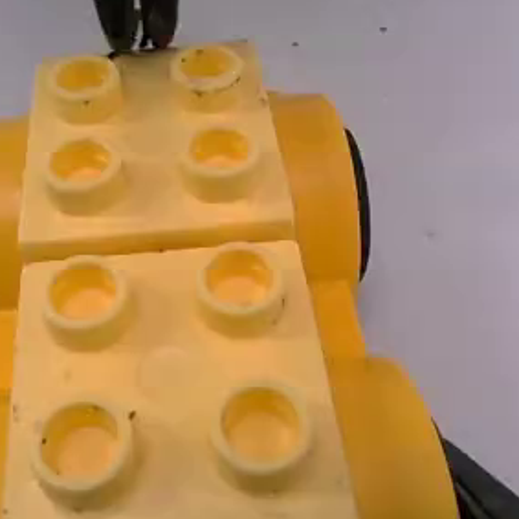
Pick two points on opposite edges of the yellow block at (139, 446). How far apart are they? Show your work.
True size ≈ 3.4 cm
Edge pixels: (10, 446), (342, 446)
Size in pixels = 342 - 10 = 332 px
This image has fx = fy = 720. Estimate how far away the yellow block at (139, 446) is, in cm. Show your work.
Distance = focal length × true size / size in pixels = 720 × 3.4 / 332 = 7.4 cm
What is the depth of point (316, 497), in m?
0.069
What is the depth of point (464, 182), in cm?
13.8
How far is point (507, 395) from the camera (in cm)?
11.1
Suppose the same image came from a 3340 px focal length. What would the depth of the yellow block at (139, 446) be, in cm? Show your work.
Distance = focal length × true size / size in pixels = 3340 × 3.4 / 332 = 34.2 cm
